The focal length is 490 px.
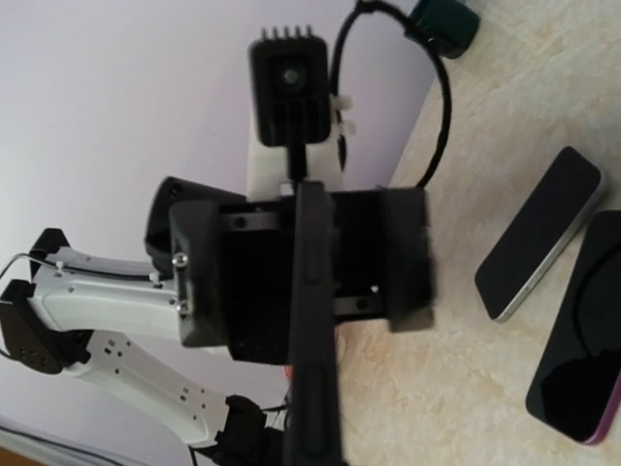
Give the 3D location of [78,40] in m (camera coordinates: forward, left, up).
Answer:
(0.723, 0.366, 0.310)

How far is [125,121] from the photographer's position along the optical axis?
0.75m

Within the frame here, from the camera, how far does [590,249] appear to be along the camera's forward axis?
0.31 metres

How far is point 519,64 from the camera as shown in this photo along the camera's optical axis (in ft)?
1.71

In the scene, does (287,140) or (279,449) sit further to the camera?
(279,449)

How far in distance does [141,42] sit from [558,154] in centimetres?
64.1

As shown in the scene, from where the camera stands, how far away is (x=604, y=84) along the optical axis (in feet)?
1.19

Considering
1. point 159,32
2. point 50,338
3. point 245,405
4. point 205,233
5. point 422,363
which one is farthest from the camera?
point 159,32

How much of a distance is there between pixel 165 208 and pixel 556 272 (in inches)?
11.09

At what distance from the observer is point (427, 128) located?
724 mm

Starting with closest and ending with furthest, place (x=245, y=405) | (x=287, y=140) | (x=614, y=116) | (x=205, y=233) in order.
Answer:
(x=205, y=233), (x=287, y=140), (x=614, y=116), (x=245, y=405)

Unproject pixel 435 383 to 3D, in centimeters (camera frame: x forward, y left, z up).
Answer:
(43.6, -11.9, -13.8)

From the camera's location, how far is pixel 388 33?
80.2 cm

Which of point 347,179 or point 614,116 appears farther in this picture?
point 347,179

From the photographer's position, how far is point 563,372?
28.8 cm

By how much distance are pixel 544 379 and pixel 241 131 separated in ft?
1.99

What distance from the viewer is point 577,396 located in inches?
10.56

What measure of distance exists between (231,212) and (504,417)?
24.9 cm

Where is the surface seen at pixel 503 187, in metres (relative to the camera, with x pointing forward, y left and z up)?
(0.463, -0.193, 0.045)

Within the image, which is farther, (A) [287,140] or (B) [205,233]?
(A) [287,140]

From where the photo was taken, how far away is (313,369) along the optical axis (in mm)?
77

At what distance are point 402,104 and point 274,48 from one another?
649 mm

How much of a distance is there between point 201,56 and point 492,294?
1.929 ft
